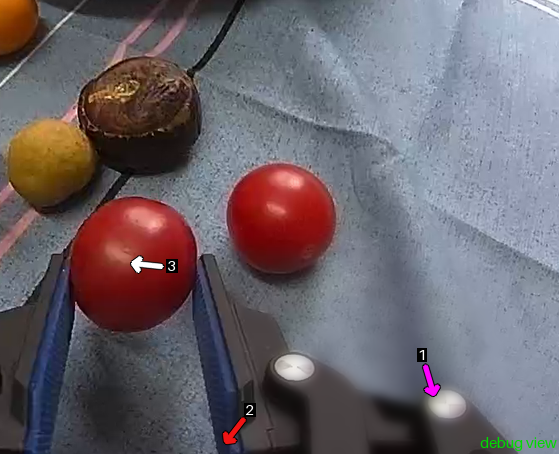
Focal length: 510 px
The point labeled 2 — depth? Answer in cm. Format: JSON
{"estimate_cm": 7.8}
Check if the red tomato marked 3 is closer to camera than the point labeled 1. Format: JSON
{"estimate": false}
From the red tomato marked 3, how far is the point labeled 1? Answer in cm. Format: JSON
{"estimate_cm": 6.6}
